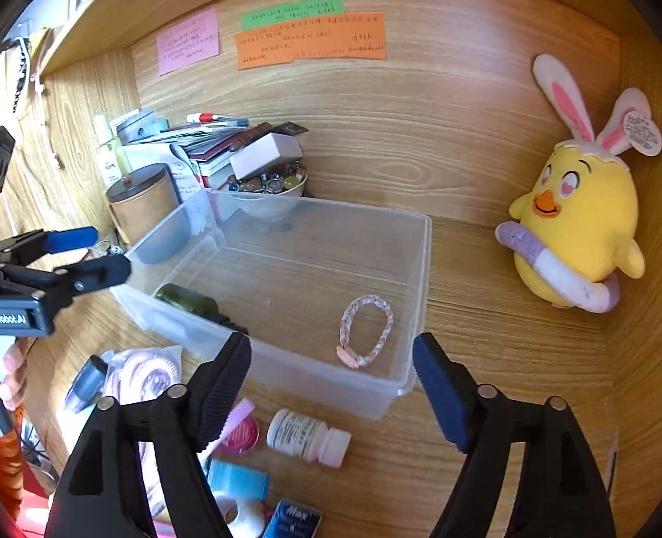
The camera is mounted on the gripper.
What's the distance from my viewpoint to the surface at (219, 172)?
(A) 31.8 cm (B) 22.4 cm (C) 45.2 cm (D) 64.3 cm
A
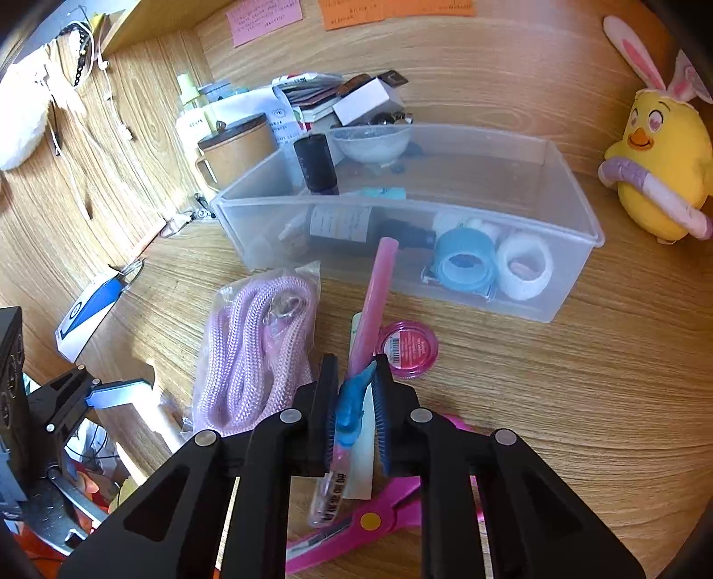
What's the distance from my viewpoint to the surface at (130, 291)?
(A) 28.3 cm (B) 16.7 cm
A
